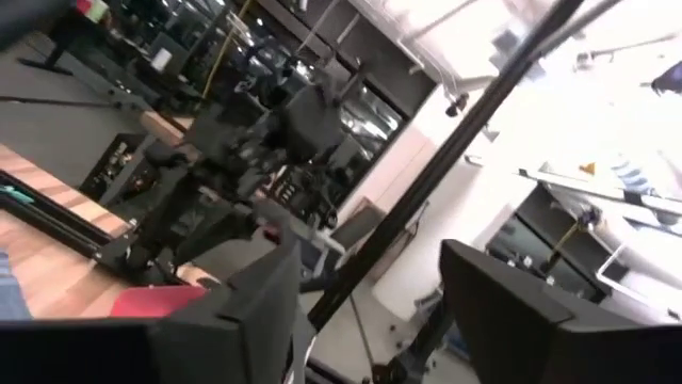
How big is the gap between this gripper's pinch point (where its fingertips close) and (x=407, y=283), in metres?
4.27

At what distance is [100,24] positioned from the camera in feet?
11.91

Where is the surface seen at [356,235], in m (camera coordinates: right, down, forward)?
(0.095, 0.283, 2.473)

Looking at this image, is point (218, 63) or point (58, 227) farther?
point (218, 63)

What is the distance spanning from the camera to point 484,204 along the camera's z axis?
420.3cm

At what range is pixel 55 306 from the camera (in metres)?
0.51

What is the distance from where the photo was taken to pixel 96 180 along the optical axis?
225.7cm

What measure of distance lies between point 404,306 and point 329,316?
144.20 inches

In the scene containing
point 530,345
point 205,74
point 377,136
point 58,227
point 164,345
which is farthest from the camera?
point 377,136

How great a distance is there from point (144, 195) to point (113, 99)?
2.41 metres

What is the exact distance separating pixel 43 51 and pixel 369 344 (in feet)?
15.40

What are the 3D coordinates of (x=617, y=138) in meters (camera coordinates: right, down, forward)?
(2.370, -0.495, 2.953)

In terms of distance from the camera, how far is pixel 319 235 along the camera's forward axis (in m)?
2.32

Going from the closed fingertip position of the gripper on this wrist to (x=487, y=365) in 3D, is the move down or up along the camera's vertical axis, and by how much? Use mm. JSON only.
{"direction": "down", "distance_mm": 21}

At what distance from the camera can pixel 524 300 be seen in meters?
0.07

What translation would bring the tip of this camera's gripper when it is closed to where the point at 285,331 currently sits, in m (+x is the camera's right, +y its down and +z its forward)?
(-0.025, 0.015, -0.023)

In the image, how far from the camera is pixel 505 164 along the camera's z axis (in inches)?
143.65

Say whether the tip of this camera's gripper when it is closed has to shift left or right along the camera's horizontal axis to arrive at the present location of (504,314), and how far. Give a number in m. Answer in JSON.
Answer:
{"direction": "right", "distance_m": 0.024}

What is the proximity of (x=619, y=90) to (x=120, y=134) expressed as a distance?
3.70m

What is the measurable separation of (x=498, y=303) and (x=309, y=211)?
208.3 centimetres

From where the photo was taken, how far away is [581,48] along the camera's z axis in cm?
259.7

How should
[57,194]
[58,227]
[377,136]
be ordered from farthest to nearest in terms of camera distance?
[377,136], [57,194], [58,227]

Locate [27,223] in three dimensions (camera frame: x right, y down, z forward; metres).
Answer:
(-0.560, 0.050, 0.606)

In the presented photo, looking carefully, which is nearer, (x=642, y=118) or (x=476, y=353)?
(x=476, y=353)

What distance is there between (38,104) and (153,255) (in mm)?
3329

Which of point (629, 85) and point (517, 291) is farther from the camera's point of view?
point (629, 85)

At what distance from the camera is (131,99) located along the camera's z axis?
3.98 metres
